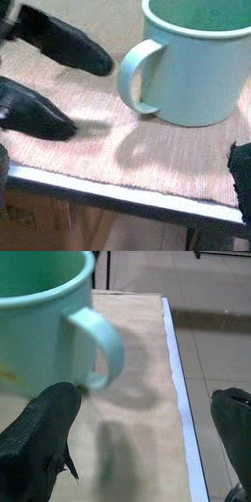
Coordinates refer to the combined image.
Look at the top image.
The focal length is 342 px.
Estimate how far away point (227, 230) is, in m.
0.217
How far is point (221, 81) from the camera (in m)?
0.231
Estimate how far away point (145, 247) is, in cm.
87.4
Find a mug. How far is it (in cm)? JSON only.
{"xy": [207, 50], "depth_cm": 21.3}
